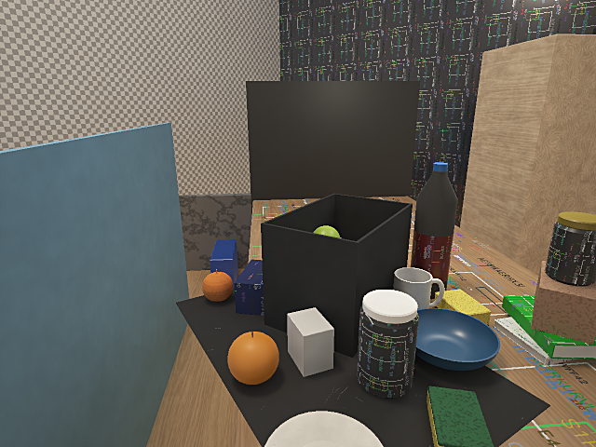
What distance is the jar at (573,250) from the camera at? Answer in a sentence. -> In camera coordinates, the jar at (573,250) has a depth of 64.3 cm.
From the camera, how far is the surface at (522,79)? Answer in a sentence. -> Along the camera's viewing axis, the surface at (522,79) is 155.9 cm out.
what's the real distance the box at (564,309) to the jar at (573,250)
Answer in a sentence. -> The real-world distance between the box at (564,309) and the jar at (573,250) is approximately 10.4 cm.
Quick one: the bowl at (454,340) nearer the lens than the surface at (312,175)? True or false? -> true
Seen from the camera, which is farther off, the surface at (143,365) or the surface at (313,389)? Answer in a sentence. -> Given the surface at (143,365) and the surface at (313,389), the farther one from the lens is the surface at (143,365).
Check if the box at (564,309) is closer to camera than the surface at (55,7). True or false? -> true
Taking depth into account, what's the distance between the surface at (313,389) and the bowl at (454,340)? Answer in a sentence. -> Going straight from the surface at (313,389) to the bowl at (454,340) covers 30.1 cm.
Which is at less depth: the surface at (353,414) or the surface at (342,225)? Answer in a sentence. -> In the comparison between the surface at (353,414) and the surface at (342,225), the closer to the camera is the surface at (353,414).
